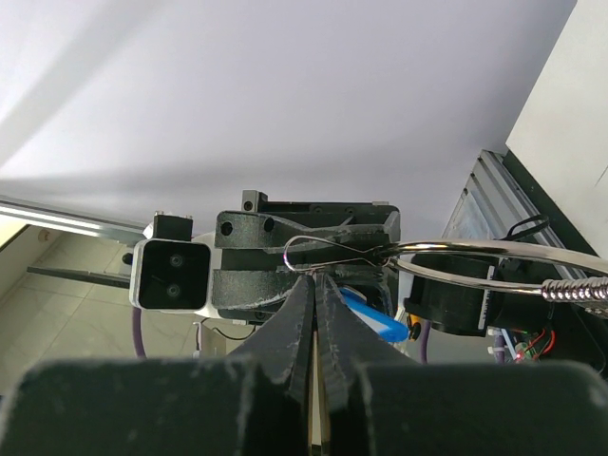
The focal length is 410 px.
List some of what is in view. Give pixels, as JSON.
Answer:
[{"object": "keyring", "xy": [505, 247]}]

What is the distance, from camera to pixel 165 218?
0.258 m

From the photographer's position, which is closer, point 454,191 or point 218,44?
point 218,44

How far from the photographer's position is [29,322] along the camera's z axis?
113.41 inches

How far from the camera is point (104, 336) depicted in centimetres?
287.0

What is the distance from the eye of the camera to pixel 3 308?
293.1 cm

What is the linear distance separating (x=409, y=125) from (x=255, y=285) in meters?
0.510

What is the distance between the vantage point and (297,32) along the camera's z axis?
22.71 inches

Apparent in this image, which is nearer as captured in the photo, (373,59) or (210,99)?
(373,59)

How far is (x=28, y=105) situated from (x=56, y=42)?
5.04 inches

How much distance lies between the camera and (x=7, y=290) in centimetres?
295.6

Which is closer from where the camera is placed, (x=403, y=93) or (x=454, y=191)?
(x=403, y=93)

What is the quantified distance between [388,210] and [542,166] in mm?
364

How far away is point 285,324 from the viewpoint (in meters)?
0.096

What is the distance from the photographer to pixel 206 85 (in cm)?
63.4

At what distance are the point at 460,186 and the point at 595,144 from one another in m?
0.304

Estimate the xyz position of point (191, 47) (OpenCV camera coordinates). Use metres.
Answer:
(-0.163, -0.262, 0.604)

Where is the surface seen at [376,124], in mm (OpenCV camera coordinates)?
(116, -164, 649)
